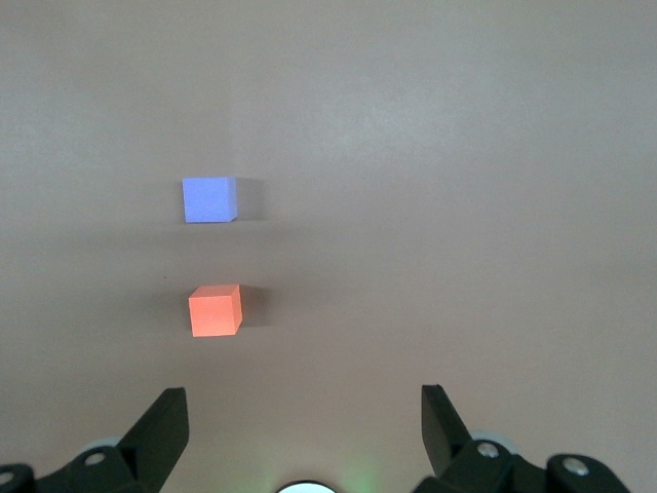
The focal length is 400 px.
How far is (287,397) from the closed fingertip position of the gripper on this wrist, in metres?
0.543

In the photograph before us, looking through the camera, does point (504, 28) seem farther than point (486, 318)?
No

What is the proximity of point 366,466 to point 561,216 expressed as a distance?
0.534m

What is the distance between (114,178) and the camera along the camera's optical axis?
58.5 cm

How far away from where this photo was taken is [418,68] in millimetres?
566

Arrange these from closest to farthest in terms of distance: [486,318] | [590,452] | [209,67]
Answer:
[209,67] → [486,318] → [590,452]

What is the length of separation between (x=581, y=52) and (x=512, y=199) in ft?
0.744

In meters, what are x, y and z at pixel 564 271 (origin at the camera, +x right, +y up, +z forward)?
(0.375, -0.038, 0.635)

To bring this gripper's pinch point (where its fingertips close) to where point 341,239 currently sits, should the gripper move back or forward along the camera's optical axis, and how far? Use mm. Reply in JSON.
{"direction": "forward", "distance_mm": 452}

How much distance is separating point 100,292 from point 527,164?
689 millimetres

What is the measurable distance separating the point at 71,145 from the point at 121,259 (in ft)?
0.590

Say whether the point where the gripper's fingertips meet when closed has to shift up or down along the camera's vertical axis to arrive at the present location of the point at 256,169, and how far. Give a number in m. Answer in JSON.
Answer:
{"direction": "up", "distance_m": 0.176}

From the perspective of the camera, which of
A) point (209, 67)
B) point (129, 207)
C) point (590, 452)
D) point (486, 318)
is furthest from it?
point (590, 452)

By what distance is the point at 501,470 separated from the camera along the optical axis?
3.78 inches

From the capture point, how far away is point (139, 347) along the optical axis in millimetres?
641

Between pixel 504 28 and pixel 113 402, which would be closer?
pixel 504 28

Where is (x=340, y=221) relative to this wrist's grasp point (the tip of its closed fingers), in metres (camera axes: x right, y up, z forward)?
(0.025, 0.101, 0.445)

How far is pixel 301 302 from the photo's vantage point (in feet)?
2.083

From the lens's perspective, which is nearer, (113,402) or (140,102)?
(140,102)

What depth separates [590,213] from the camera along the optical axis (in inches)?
24.29

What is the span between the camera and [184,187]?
535 millimetres

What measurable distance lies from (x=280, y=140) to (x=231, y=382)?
400 mm

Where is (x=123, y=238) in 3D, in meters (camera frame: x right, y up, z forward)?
(-0.317, 0.014, 0.605)

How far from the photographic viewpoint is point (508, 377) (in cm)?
67.2

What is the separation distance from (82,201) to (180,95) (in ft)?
0.716

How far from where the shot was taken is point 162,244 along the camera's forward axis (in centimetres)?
60.9

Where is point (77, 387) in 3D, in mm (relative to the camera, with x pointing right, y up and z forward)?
(-419, -231, 650)
